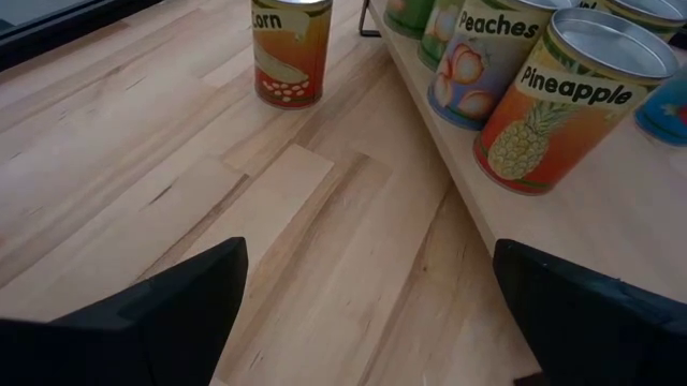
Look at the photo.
- The pineapple can at (599, 62) width?
- 2.5 in
- Give the depth of the pineapple can at (599, 62) relative to the camera.
- 6.8 in
